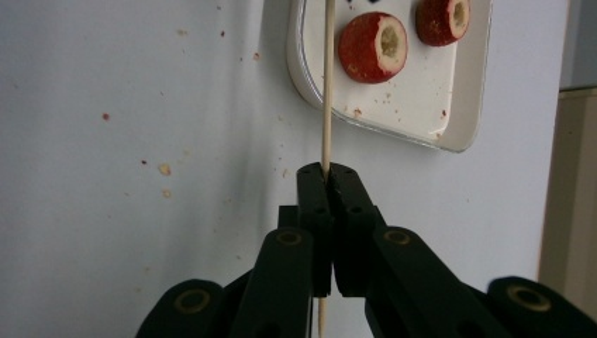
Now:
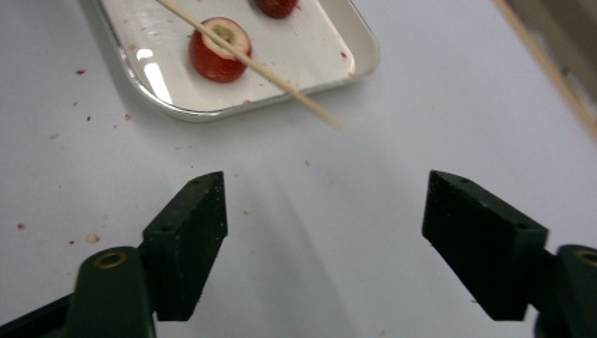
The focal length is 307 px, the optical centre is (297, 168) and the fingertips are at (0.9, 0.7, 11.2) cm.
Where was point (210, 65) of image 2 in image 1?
[361, 62]
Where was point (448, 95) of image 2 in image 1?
[484, 196]
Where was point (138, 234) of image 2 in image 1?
[205, 187]
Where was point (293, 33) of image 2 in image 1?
[424, 65]
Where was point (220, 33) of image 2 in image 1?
[386, 35]
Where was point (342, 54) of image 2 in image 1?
[443, 112]
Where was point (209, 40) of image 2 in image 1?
[379, 38]
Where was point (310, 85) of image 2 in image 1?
[407, 125]
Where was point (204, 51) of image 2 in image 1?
[369, 47]
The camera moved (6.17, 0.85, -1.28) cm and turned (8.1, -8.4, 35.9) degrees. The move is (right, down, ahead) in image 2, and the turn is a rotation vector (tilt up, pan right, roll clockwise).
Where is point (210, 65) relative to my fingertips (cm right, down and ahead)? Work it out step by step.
In image 1: (361, 62)
Lens distortion: small
With the camera's turn undone = (361, 62) rotated by (-8.1, 8.4, -35.9) degrees = (342, 74)
Disparity in x = 342 - 210 = 132 px
Pixels from centre = 342 - 297 = 45 px
Depth = (focal length × move right - pixels from centre × move ahead) / disparity = (307 × 6.17 - 45 × (-1.28)) / 132 = (1894.19 - (-57.6)) / 132 = 1951.79 / 132 = 14.8 cm
Right of the camera = (x - centre x) × depth / focal length = (210 - 297) × 14.8 / 307 = -4.2 cm
Down from the camera = (y - centre y) × depth / focal length = (65 - 168) × 14.8 / 307 = -5.0 cm
Offset = (right, down, depth) - fingertips = (-4.2, -5.0, 14.8) - (0.9, 0.7, 11.2) = (-5.1, -5.7, 3.6) cm
Between the fingers? no
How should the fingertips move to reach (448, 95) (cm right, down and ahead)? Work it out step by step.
In image 1: (484, 196)
Lens distortion: small
With the camera's turn undone = (484, 196) rotated by (-8.1, 8.4, -35.9) degrees = (540, 100)
Disparity in x = 540 - 448 = 92 px
Pixels from centre = 540 - 297 = 243 px
Depth = (focal length × move right - pixels from centre × move ahead) / disparity = (307 × 6.17 - 243 × (-1.28)) / 92 = (1894.19 - (-311.04)) / 92 = 2205.23 / 92 = 24.0 cm
Right of the camera = (x - centre x) × depth / focal length = (448 - 297) × 24.0 / 307 = 11.8 cm
Down from the camera = (y - centre y) × depth / focal length = (95 - 168) × 24.0 / 307 = -5.7 cm
Offset = (right, down, depth) - fingertips = (11.8, -5.7, 24.0) - (0.9, 0.7, 11.2) = (10.9, -6.4, 12.8) cm
Between the fingers? no
